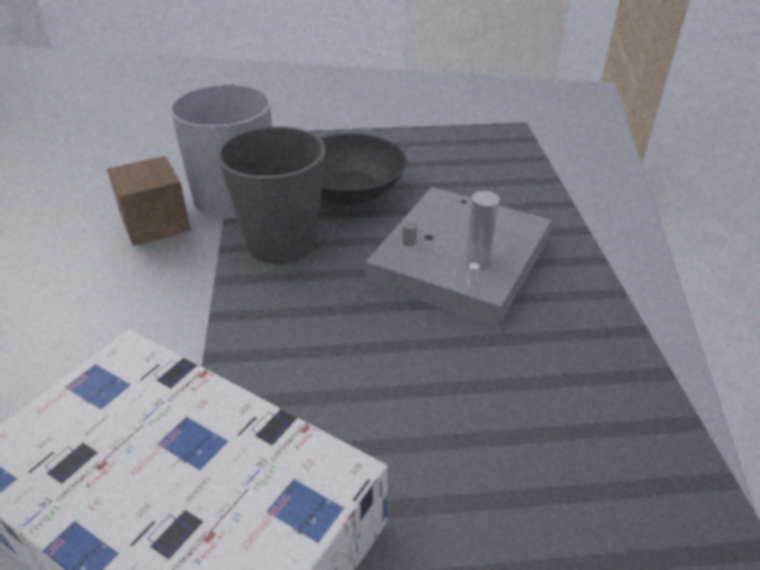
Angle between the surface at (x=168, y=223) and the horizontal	90°
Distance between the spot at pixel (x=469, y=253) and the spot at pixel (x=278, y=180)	158 mm
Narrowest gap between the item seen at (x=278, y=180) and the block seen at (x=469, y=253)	58 mm
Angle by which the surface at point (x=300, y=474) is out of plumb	90°
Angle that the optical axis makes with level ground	40°
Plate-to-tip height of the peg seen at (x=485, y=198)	61 mm
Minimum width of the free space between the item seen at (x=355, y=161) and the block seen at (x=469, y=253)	30 mm
